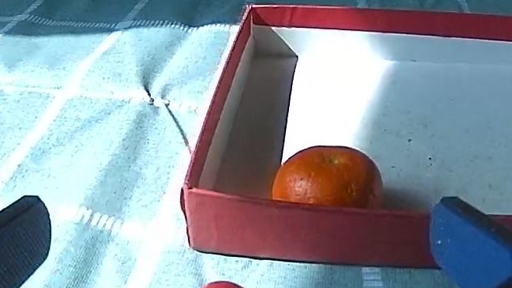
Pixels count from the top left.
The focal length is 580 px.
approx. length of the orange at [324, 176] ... 42 millimeters
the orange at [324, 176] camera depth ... 224 millimeters
